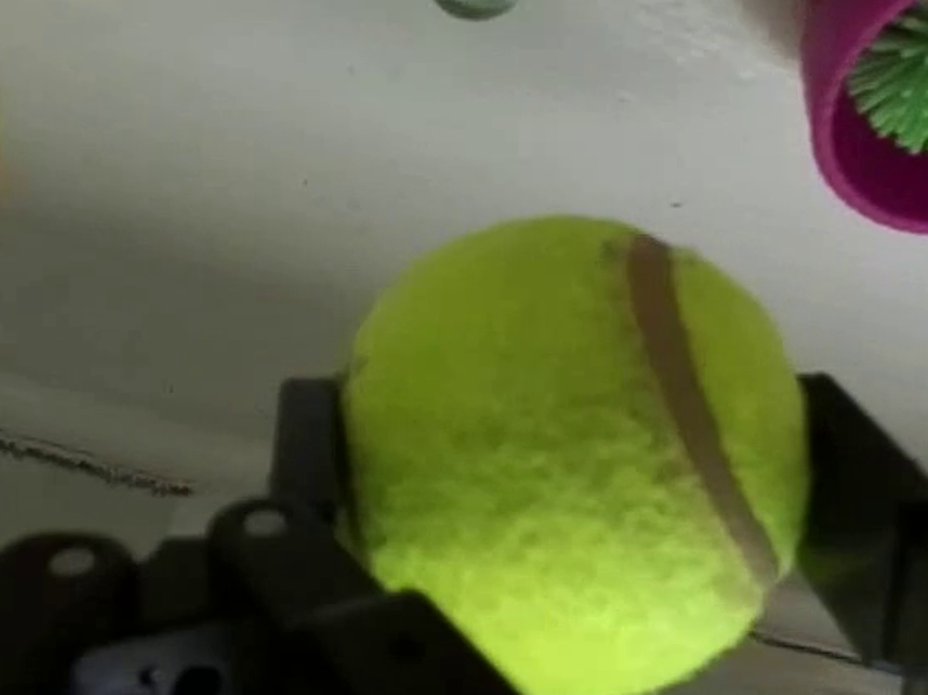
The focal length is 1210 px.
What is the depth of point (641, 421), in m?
0.132
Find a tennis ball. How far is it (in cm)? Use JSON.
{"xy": [572, 395], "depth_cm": 13.2}
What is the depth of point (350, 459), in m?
0.144
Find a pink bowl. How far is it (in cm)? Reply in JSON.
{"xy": [923, 193], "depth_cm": 22.4}
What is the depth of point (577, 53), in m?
0.242
